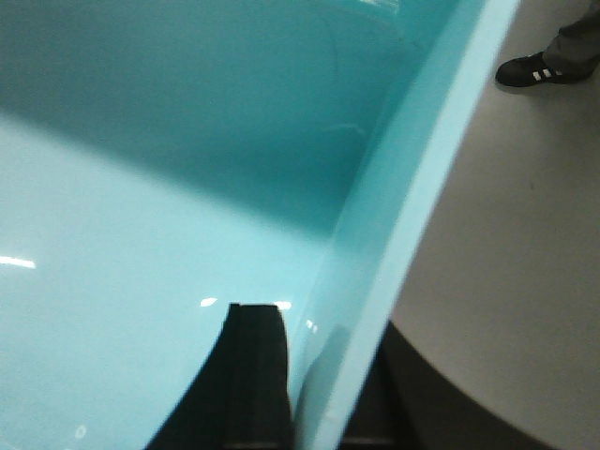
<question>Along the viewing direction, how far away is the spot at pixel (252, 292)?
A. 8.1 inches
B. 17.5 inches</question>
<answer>A</answer>
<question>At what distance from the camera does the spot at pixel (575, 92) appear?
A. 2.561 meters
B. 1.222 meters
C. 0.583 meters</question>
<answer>B</answer>
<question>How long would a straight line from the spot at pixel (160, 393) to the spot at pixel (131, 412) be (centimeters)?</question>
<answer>1.4 centimeters</answer>
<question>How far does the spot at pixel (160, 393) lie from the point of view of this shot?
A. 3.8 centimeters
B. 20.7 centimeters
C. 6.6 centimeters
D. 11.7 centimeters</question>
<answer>B</answer>
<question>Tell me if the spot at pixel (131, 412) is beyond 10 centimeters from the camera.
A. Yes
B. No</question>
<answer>A</answer>
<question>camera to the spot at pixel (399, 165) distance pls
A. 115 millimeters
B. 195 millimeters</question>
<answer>A</answer>
